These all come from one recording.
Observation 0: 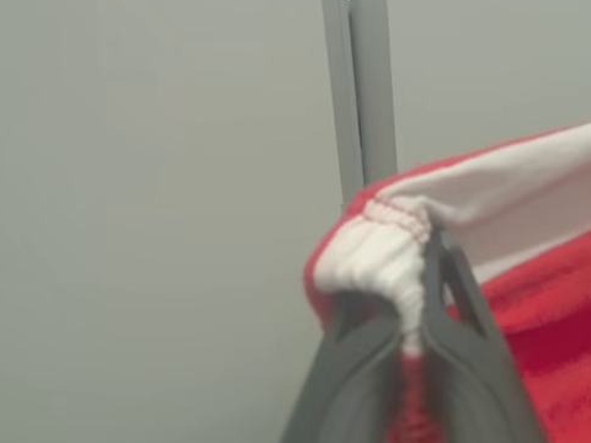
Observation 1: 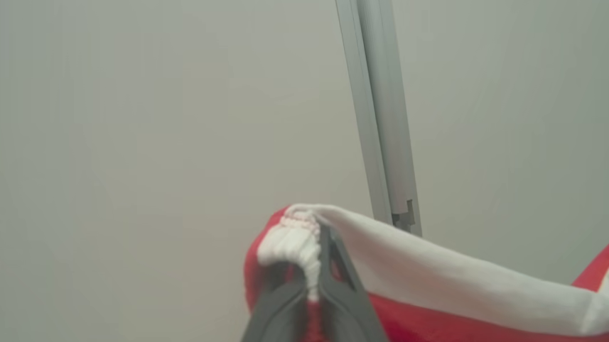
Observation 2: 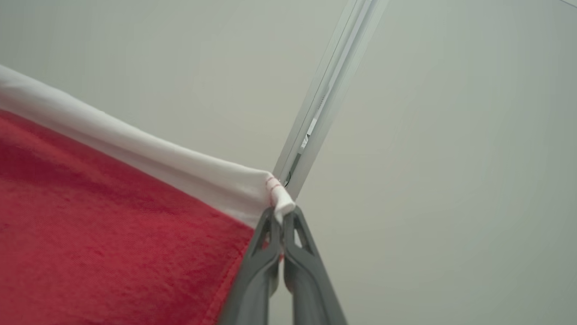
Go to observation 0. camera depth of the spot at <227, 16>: 58.2 centimetres
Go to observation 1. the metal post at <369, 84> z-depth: 42.8 centimetres
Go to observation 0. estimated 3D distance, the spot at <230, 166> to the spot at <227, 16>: 14.3 centimetres
